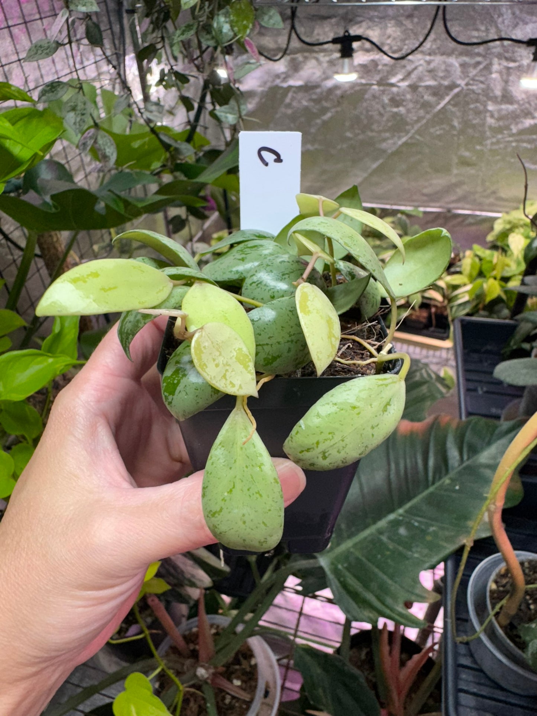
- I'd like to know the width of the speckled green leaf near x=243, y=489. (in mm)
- 24 millimetres
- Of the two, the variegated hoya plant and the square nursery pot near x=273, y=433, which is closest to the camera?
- The variegated hoya plant
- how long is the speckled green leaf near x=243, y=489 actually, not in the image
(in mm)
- 43 millimetres
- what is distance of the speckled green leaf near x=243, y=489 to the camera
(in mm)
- 188 millimetres
